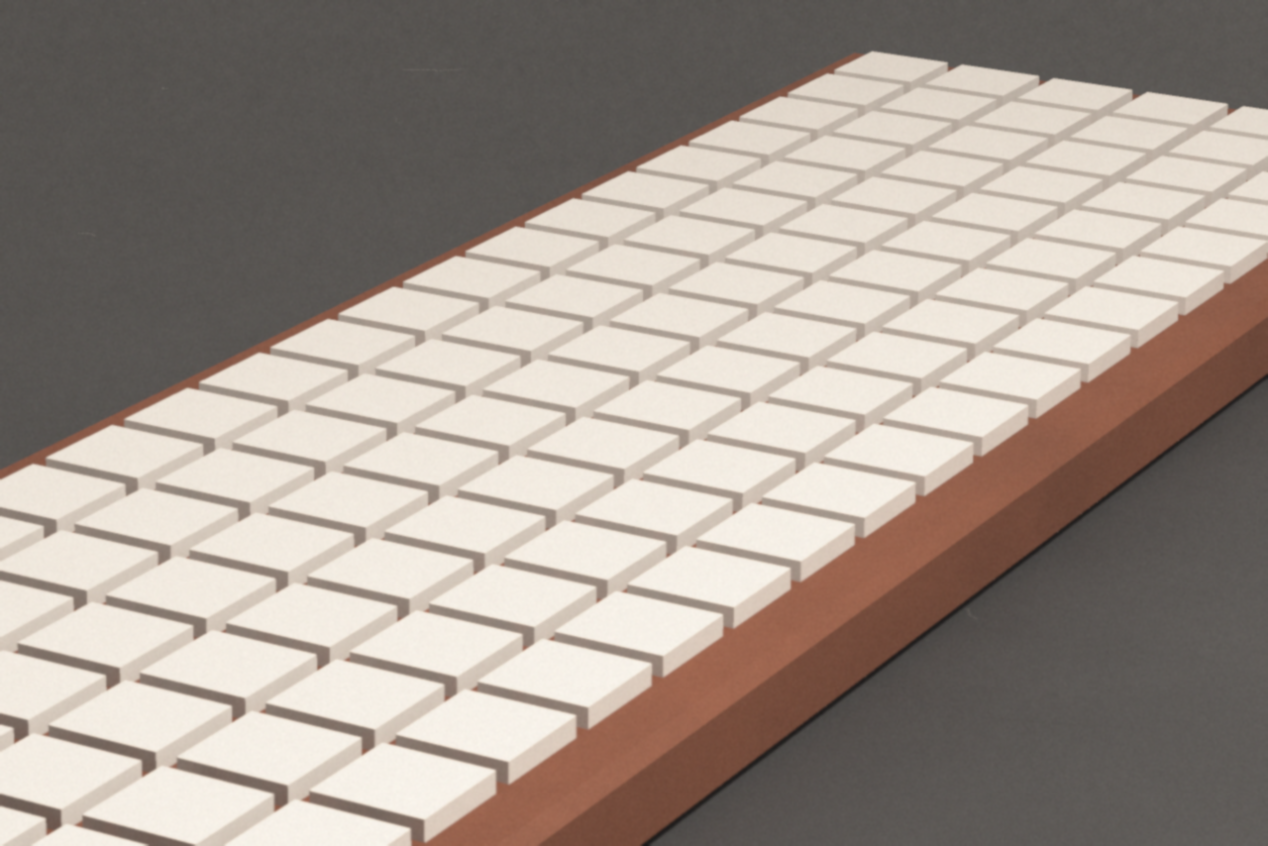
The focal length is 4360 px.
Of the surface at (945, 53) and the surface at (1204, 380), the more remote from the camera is the surface at (945, 53).
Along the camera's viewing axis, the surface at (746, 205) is 74 cm out.
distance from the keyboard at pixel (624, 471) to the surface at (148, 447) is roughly 7 cm
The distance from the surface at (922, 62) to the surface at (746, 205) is 10 cm.
